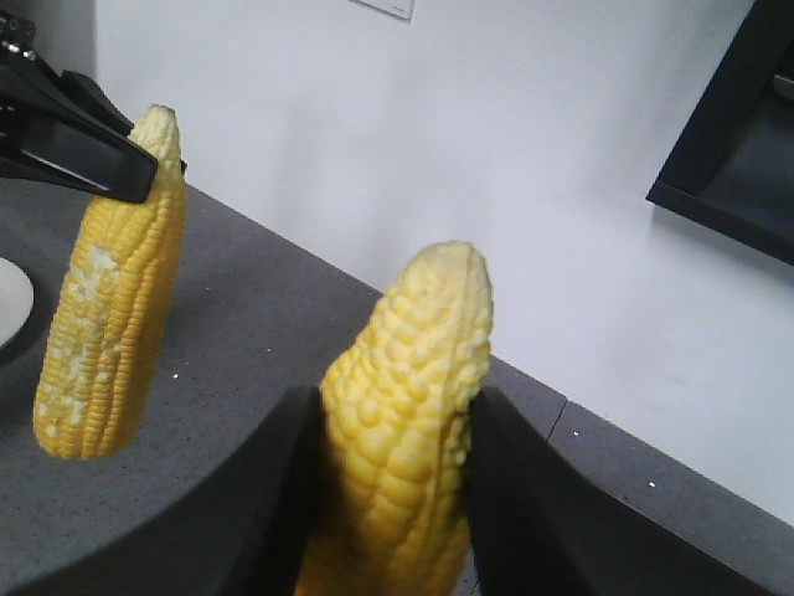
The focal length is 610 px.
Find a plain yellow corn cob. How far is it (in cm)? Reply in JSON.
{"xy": [108, 322], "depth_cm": 29.3}
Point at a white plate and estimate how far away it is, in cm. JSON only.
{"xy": [17, 317], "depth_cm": 66.3}
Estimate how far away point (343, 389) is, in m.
0.11
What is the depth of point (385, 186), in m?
0.76
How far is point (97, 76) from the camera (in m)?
0.93
